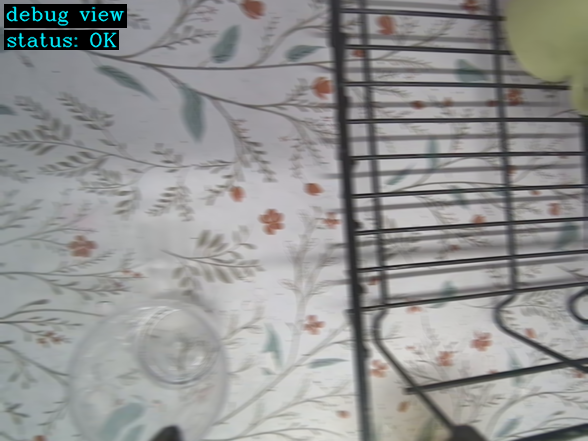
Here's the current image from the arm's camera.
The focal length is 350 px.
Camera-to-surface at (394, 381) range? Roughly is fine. 253 millimetres.
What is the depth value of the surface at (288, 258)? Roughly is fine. 255 millimetres.
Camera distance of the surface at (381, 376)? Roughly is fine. 252 millimetres.
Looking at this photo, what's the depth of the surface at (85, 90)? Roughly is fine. 253 millimetres.
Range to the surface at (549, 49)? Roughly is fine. 242 millimetres.
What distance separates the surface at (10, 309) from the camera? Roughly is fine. 236 millimetres.
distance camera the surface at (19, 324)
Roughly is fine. 236 millimetres.
